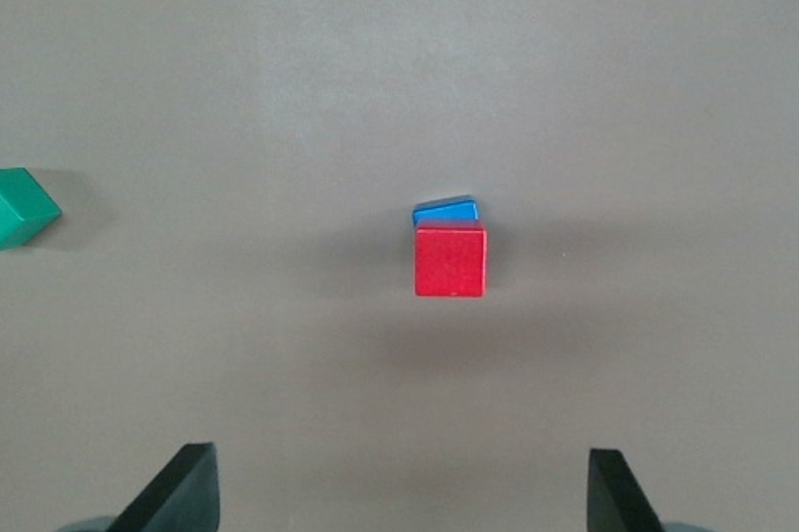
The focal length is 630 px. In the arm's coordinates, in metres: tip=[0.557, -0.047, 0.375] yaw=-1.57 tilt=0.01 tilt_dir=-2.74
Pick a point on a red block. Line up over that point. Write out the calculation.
Red block: pixel (451, 246)
Where the gripper would land: (428, 265)
Gap right in the picture ≈ 0.016 m
Gap up in the picture ≈ 0.013 m
Picture right, in the arm's axes = (cos(yaw), sin(yaw)) = (cos(-1.57), sin(-1.57)) = (0.001, -1.000)
Picture up, in the arm's axes = (-sin(yaw), cos(yaw)) = (1.000, 0.001)
Move = gap right × picture right + gap up × picture up = 0.016 × (0.001, -1.000) + 0.013 × (1.000, 0.001) = (0.013, -0.016) m
Goal = tip + move = (0.557, -0.047) + (0.013, -0.016) = (0.570, -0.063) m
Distance to move = √(0.013² + (-0.016)²) = 0.021 m
Already lined up (within 0.02 m)? 0.021 ≥ 0.02, so no
